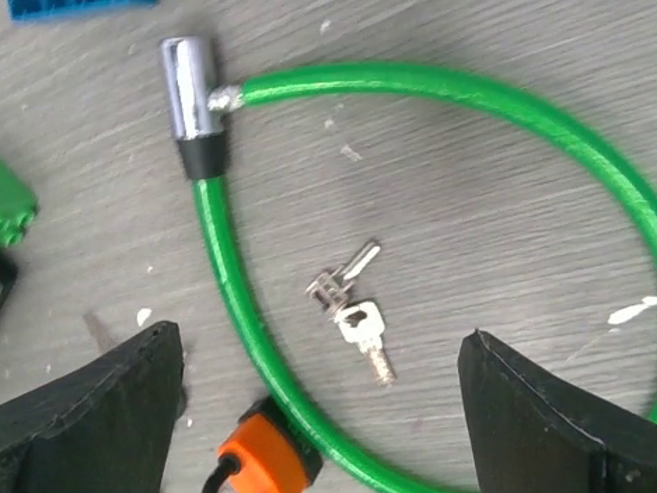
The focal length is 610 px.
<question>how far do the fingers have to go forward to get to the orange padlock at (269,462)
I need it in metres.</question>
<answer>0.023 metres</answer>
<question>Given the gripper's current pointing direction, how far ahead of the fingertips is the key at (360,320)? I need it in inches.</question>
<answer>2.8 inches</answer>
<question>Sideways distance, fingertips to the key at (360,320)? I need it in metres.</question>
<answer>right: 0.015 metres</answer>
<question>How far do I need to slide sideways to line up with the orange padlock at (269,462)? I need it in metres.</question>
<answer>left: 0.025 metres</answer>
